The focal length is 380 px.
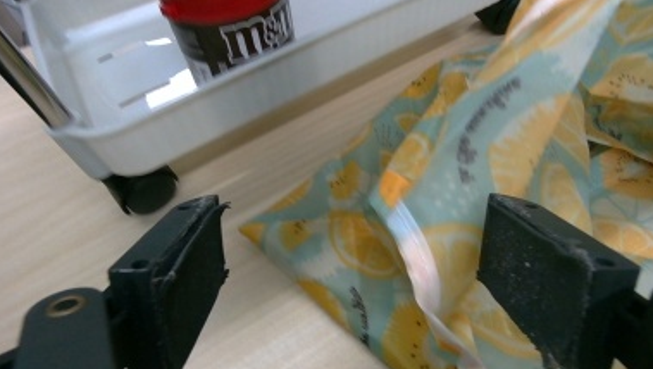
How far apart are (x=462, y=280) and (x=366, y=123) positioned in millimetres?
188

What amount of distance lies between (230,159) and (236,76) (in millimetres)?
77

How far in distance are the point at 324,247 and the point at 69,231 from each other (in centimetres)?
16.3

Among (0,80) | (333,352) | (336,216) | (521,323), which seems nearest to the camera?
(521,323)

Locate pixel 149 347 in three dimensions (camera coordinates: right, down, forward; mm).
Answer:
(-32, 30, 67)

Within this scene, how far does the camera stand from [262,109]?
21.7 cm

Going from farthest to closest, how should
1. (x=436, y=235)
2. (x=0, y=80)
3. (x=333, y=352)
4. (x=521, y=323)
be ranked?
(x=0, y=80) > (x=333, y=352) > (x=436, y=235) > (x=521, y=323)

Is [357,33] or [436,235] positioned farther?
[357,33]

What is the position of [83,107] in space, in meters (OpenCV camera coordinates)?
(-0.160, -0.051, 0.244)

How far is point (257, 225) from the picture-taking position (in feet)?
0.684

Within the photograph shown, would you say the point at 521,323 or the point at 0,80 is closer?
the point at 521,323

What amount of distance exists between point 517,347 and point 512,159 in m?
0.090

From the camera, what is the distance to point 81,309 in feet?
0.198

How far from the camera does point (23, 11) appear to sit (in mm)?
257

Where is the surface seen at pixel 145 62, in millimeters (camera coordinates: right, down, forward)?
(-132, -89, 273)

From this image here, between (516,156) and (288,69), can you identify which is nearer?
(516,156)

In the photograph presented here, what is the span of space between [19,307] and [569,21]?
28.3 centimetres

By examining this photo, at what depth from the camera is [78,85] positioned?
0.861 feet

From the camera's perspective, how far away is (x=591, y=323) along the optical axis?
66 millimetres

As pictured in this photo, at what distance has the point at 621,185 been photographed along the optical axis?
0.206 meters

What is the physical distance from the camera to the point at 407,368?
0.160m

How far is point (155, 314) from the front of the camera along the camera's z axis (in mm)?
66

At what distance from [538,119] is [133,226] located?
222 mm
